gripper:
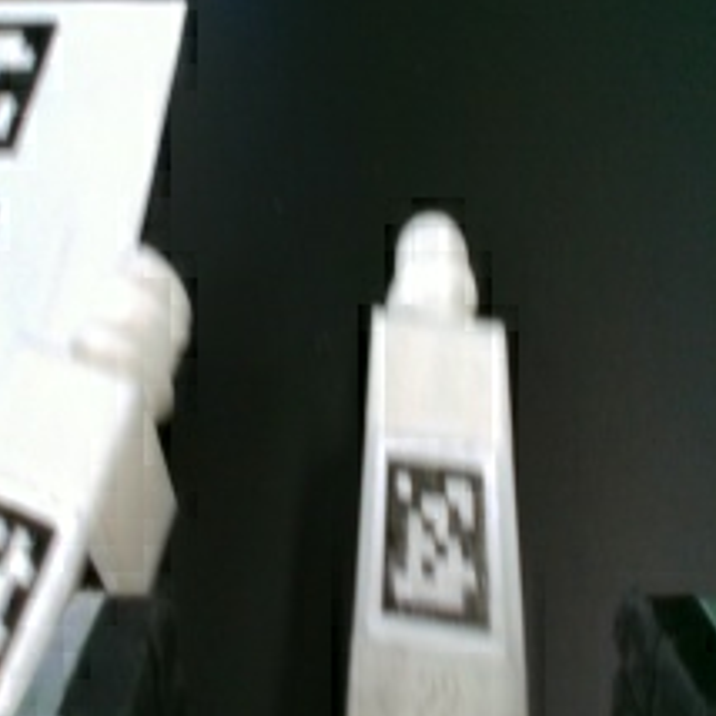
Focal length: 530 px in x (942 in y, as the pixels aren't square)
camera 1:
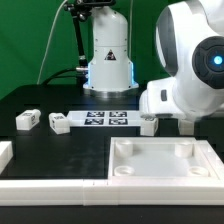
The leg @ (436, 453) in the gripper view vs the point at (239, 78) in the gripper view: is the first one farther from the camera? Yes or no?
No
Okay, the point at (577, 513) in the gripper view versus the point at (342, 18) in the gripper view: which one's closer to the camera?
It looks like the point at (577, 513) in the gripper view is nearer.
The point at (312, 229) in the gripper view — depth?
Looks like 6.7in.
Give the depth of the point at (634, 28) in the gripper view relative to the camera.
About 8.4in.
